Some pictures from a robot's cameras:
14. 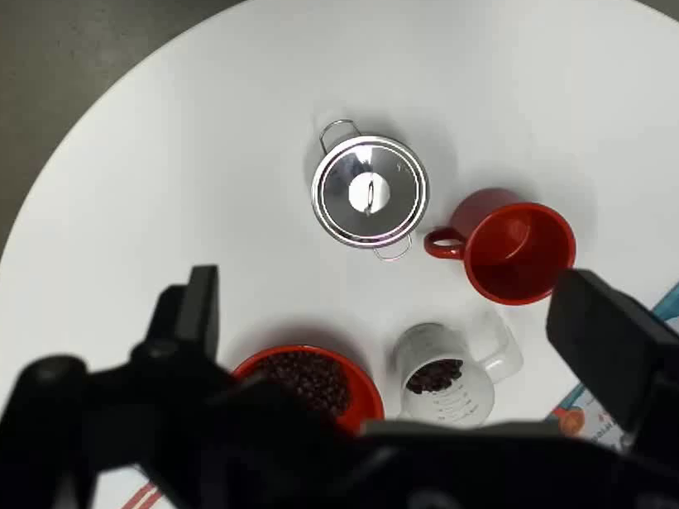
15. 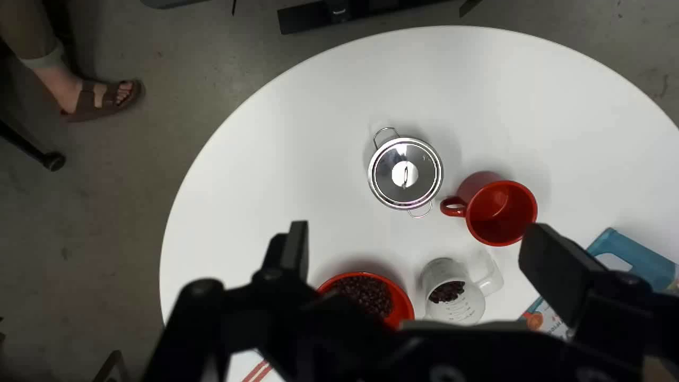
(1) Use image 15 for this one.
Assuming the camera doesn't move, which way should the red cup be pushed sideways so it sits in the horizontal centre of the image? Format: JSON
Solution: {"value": "left"}
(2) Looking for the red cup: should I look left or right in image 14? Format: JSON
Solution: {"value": "right"}
